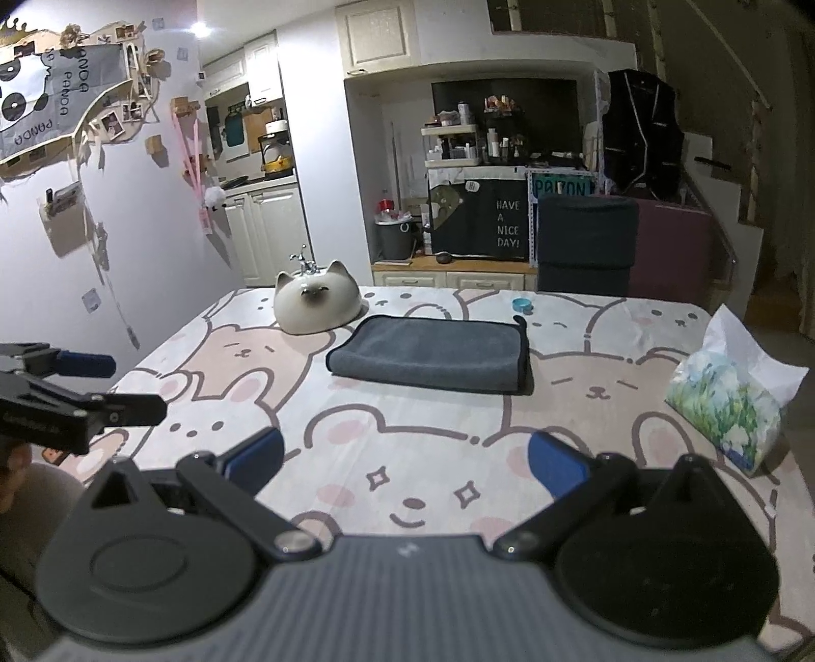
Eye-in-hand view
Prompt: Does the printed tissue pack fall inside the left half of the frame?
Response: no

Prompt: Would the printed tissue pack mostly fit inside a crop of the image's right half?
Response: yes

